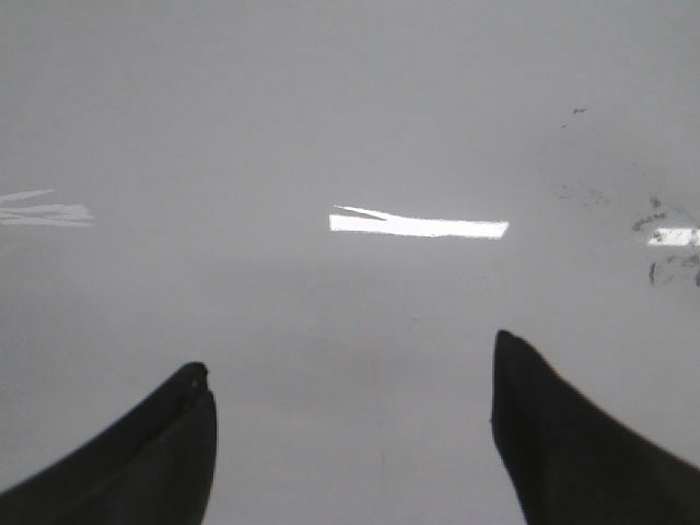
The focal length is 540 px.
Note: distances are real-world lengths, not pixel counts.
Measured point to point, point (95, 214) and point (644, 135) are thirty-eight centimetres apart.
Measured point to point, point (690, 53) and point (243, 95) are thirty centimetres apart.
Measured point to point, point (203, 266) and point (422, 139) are seventeen centimetres apart.
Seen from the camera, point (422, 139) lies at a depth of thirty-seven centimetres.
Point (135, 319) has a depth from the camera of thirty-eight centimetres.
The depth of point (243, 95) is thirty-seven centimetres.
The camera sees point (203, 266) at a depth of thirty-eight centimetres.
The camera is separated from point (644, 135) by thirty-seven centimetres.
